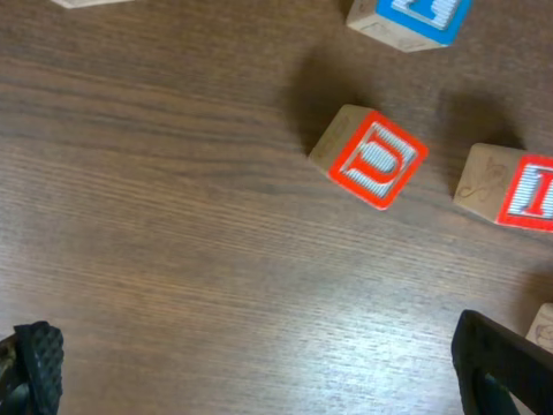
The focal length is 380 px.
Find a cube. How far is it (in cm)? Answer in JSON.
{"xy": [415, 24], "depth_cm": 12.8}
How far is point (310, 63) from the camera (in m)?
0.16
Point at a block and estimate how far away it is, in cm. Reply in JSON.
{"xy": [369, 156], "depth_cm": 14.2}
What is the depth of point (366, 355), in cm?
21.1
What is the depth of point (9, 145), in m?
0.16
